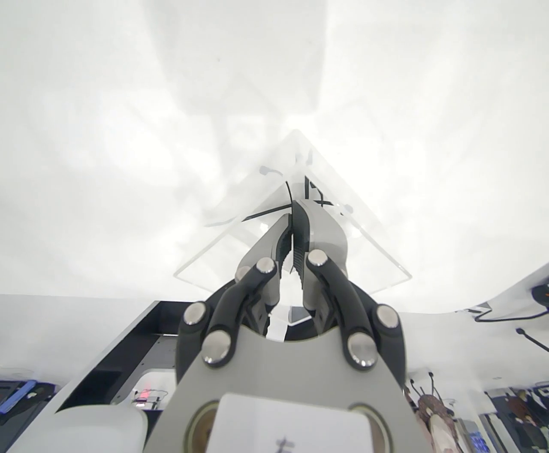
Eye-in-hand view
Given 6 centimetres, is the small black fixture @ column 307, row 188 nearer the camera than that? Return a boolean.
Answer: false
How far away does the spot at pixel column 86, row 433 sit from the point where this was shot?
Answer: 24.6 centimetres
Distance of the spot at pixel column 165, row 45 from the lens?
Answer: 7.5 centimetres
the spot at pixel column 110, row 34 vs the spot at pixel column 432, row 284, which is further away
Answer: the spot at pixel column 432, row 284
